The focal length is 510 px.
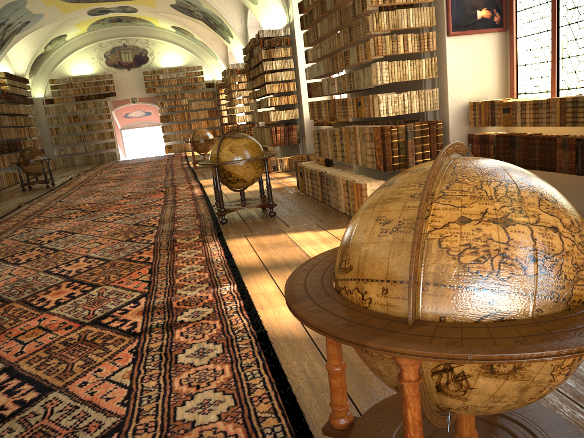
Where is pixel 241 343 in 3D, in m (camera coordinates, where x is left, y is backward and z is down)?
(0.36, -3.65, 0.82)

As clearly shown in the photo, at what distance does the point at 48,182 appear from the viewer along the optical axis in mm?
17393

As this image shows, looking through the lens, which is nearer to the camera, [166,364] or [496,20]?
[166,364]

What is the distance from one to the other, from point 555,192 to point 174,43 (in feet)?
102

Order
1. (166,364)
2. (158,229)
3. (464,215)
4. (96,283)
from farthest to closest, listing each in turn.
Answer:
(158,229) → (96,283) → (166,364) → (464,215)

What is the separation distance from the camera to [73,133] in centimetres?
2939

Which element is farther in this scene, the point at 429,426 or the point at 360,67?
the point at 360,67

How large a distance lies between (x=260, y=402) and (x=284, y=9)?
13135 mm

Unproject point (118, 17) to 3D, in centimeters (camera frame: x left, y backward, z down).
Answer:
(922, -2683, -1124)

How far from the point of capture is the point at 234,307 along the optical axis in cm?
437

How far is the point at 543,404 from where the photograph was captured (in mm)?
2618

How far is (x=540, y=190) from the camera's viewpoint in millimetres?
1555

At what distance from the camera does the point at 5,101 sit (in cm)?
2302

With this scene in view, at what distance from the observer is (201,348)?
11.9 ft

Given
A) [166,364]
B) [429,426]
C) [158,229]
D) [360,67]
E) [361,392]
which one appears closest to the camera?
[429,426]

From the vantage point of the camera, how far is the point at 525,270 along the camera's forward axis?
140 cm

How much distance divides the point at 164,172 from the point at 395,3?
13.1 metres

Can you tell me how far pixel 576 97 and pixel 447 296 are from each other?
14.7 feet

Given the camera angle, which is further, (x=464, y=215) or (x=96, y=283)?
(x=96, y=283)

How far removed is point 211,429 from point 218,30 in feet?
76.2

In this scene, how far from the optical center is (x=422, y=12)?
6.42 meters

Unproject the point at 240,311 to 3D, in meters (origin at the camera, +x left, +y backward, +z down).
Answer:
(0.43, -4.25, 0.69)

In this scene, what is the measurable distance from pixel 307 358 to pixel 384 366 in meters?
1.80
